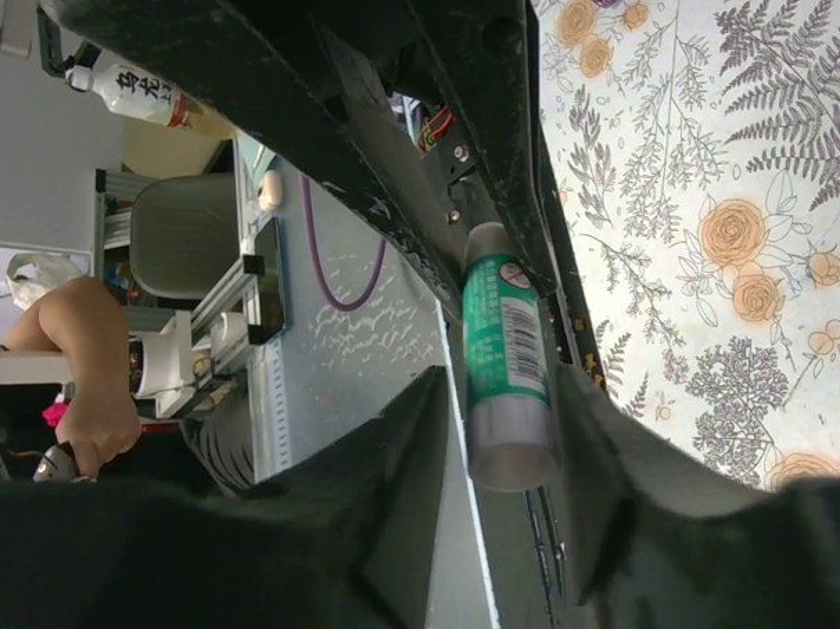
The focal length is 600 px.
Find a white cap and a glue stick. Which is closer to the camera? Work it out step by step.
White cap: pixel (81, 75), depth ≈ 82.8 cm
Glue stick: pixel (509, 413), depth ≈ 12.3 cm
Compare the depths: 12.3 < 82.8
Answer: glue stick
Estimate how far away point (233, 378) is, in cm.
93.1
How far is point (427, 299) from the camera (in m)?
0.556
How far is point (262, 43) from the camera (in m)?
0.098
